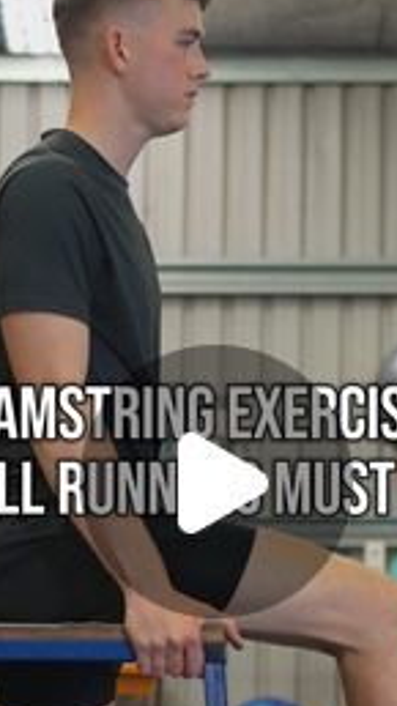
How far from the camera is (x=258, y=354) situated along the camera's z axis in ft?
27.9

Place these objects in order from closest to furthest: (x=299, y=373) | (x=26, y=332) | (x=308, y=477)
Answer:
(x=26, y=332) < (x=308, y=477) < (x=299, y=373)

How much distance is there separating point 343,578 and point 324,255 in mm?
6632

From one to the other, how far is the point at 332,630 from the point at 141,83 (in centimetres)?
85

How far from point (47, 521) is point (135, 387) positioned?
0.25 m

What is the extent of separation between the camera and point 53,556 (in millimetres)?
2607

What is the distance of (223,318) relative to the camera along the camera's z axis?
358 inches

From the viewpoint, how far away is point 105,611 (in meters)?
2.61

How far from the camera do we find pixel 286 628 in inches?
99.0

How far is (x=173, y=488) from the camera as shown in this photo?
2.61 metres

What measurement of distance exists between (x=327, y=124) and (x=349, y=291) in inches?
32.4

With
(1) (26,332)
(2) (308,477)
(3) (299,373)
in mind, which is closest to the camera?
(1) (26,332)

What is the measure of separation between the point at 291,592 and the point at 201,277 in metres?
6.60

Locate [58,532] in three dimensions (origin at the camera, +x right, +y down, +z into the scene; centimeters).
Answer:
(-19, 24, 260)

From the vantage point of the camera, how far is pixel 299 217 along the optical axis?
30.1 feet

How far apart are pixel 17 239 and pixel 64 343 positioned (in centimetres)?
16

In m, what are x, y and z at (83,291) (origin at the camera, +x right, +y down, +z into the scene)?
(-0.15, -0.08, 2.60)

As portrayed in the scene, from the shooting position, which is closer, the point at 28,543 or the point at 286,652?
the point at 28,543

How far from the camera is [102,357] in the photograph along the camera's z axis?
106 inches

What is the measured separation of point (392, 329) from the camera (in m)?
9.03

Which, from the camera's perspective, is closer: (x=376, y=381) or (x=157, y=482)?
(x=157, y=482)

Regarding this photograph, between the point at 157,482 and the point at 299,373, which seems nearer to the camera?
the point at 157,482

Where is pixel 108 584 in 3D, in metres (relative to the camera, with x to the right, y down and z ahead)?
(-0.12, 0.31, 2.60)
